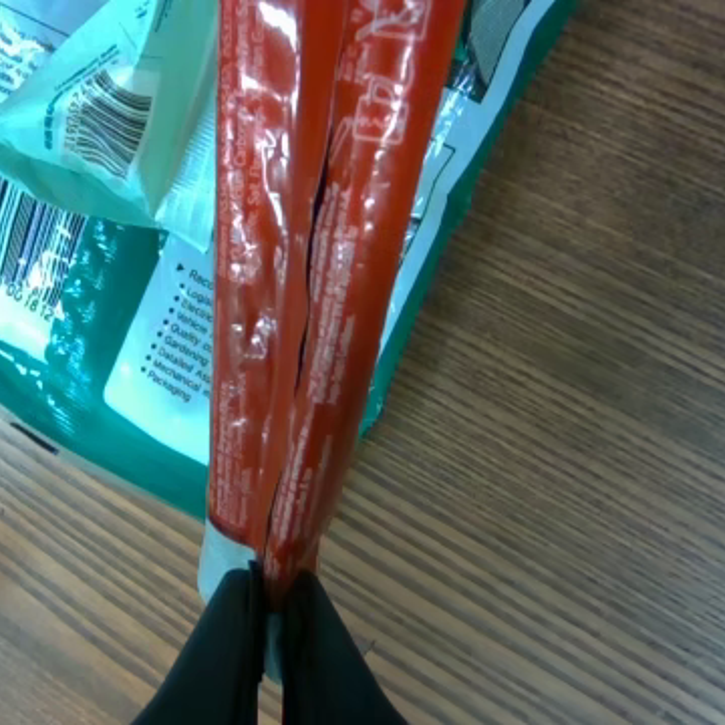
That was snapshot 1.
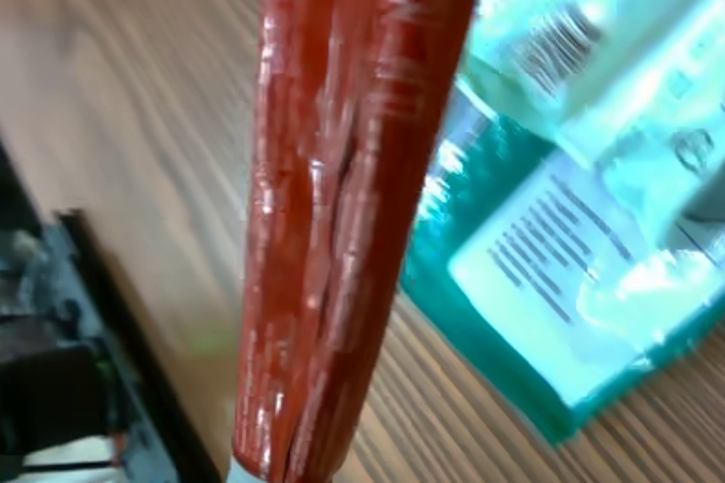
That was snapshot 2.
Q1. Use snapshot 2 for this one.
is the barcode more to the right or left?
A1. right

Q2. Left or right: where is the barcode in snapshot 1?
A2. left

